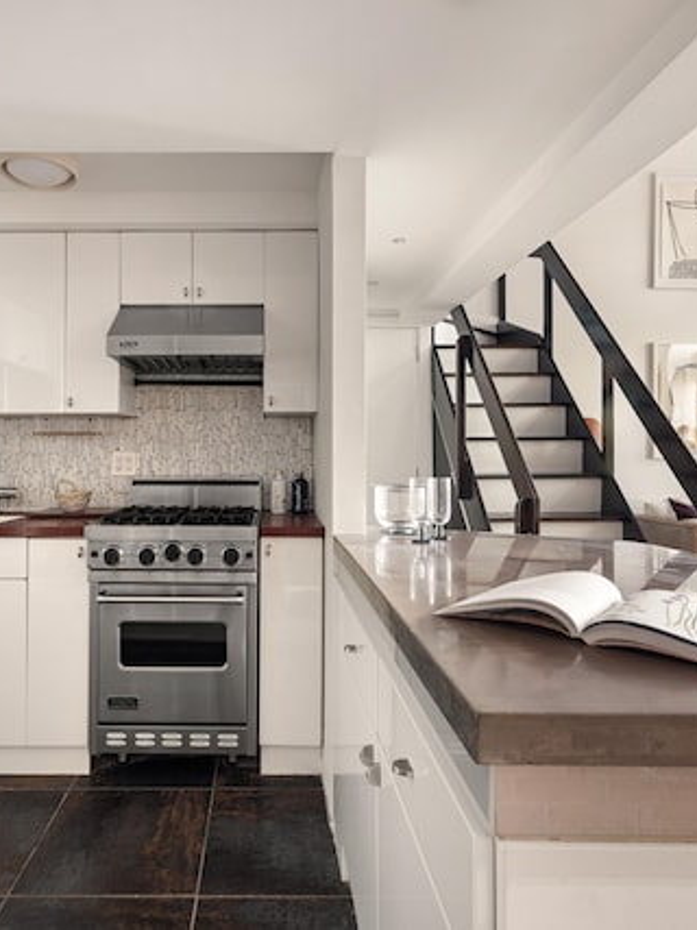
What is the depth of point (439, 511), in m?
2.14
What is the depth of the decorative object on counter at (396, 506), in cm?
222.5
